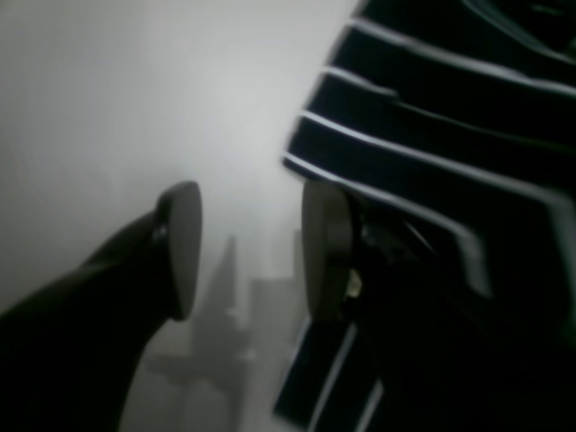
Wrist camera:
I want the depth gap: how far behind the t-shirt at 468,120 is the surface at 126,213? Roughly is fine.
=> Approximately 7 cm.
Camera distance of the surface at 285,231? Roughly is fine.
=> Looks like 21 cm.
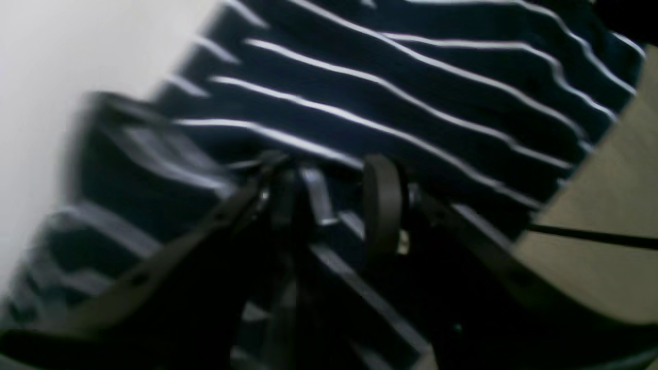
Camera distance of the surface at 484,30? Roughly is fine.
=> Looks like 15 cm.
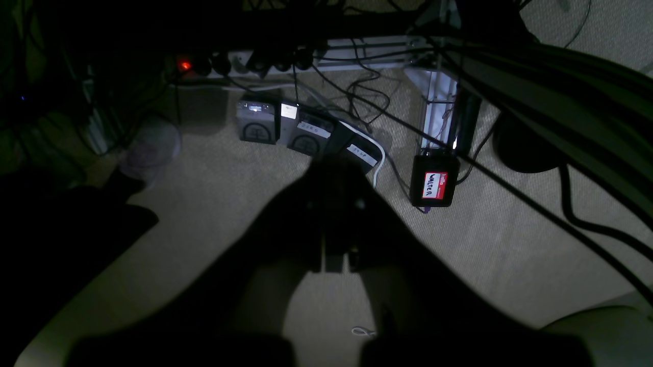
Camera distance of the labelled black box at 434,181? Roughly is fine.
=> Looks like 67 cm.
